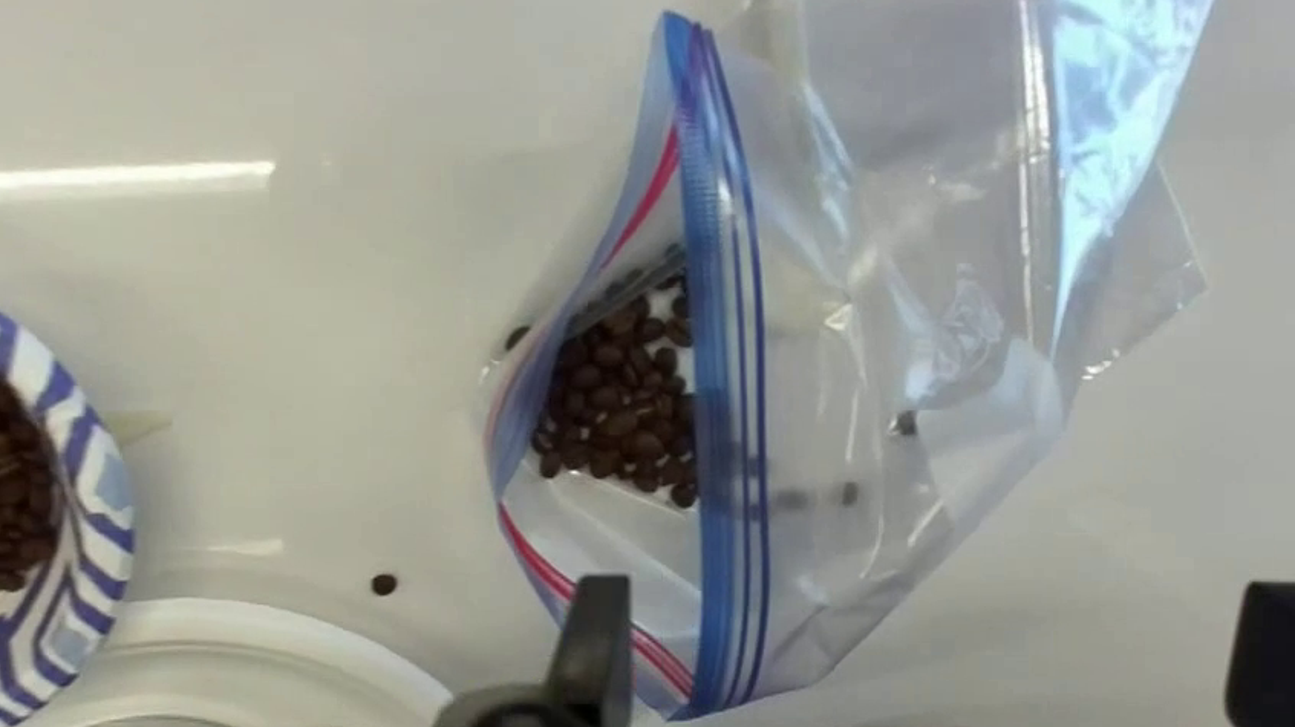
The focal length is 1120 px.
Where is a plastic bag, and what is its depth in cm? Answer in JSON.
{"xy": [890, 161], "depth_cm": 35.9}
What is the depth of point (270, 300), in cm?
33.0
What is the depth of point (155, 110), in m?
0.303
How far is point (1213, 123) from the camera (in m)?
0.399
